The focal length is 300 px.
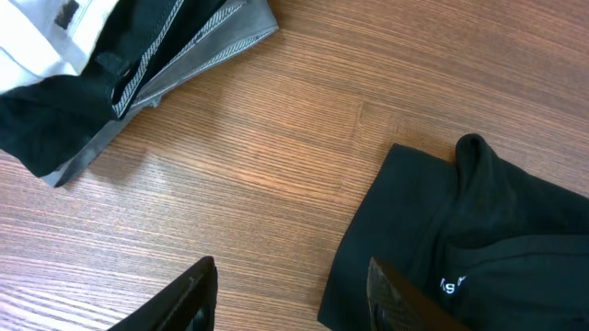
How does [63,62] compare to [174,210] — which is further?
[174,210]

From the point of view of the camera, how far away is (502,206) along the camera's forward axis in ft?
0.850

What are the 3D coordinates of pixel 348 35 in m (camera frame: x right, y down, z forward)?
(0.048, -0.118, 0.268)

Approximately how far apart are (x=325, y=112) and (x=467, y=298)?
19.8 centimetres

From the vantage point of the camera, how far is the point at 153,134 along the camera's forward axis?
0.789ft

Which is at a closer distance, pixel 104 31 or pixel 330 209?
pixel 104 31

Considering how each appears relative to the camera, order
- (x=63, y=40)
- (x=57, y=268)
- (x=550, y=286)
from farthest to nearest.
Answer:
(x=550, y=286) → (x=57, y=268) → (x=63, y=40)

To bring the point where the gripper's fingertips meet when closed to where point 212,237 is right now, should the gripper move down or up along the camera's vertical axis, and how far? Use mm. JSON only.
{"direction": "down", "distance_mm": 24}

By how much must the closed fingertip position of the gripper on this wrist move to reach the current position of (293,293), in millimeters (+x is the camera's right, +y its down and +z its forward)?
(-1, 73, 154)

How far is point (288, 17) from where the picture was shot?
261 millimetres

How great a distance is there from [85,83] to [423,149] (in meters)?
0.255

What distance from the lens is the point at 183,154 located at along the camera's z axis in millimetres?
243

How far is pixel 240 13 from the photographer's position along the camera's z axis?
0.226m

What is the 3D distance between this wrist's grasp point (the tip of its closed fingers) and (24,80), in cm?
14.6

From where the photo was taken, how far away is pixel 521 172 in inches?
10.62

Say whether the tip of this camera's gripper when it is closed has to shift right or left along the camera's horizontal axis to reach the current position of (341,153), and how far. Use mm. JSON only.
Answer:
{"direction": "right", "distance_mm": 42}

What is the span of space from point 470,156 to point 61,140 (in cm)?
30.4

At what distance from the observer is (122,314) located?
0.231m

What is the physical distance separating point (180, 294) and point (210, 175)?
18.4 cm

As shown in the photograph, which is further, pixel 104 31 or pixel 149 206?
pixel 149 206

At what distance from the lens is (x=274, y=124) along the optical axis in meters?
0.254

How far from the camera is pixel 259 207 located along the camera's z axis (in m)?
0.249

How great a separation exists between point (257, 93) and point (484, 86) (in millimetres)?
216

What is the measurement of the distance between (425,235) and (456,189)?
50mm

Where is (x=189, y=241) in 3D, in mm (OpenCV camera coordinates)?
(-85, 60, 240)

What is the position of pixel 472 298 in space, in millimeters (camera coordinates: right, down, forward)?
(149, 111, 249)

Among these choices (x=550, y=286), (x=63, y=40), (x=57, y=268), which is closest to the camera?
(x=63, y=40)
